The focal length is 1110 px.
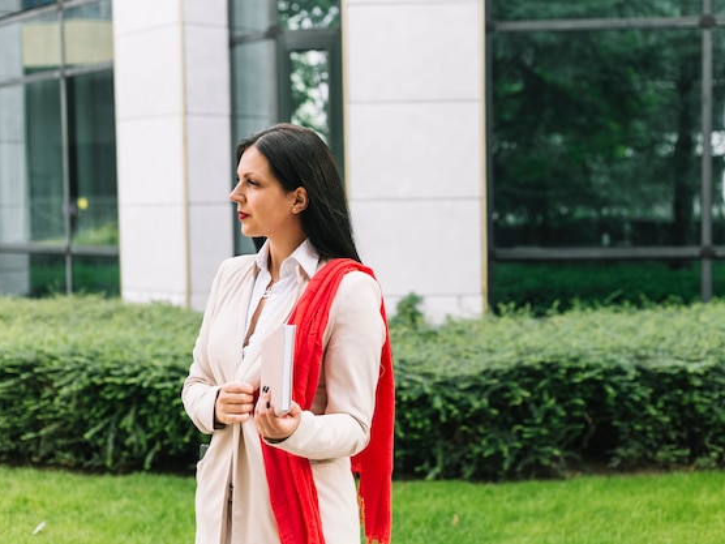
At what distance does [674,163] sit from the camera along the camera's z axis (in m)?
10.4

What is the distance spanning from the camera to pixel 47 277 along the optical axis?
1460 cm

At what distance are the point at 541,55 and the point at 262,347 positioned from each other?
8368mm

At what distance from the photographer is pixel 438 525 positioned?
20.0ft

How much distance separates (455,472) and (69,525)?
2402 mm

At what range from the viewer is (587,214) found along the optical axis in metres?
10.5

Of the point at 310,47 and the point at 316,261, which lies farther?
the point at 310,47

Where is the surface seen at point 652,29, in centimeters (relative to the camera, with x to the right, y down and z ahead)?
(272, -227, 1037)

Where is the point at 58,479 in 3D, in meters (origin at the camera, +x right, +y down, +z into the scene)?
(-1.99, 1.35, 7.23)

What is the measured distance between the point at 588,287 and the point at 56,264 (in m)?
7.21

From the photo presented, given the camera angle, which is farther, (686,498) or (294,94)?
(294,94)

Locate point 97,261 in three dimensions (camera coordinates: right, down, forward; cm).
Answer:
(-321, -13, 1337)

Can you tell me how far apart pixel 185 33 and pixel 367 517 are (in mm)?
8734

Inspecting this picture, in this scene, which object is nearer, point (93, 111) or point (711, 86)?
point (711, 86)

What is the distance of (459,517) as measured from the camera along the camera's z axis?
20.3 feet

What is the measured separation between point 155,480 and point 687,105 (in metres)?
6.20

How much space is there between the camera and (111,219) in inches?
516

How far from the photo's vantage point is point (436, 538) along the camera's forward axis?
5.90 meters

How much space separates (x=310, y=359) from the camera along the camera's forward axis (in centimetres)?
286

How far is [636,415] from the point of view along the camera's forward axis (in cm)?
696

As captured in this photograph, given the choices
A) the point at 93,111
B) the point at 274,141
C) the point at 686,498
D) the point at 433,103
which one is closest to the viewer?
the point at 274,141

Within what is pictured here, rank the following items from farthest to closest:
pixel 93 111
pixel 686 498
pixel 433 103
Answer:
pixel 93 111 > pixel 433 103 > pixel 686 498

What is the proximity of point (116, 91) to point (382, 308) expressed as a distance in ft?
31.8
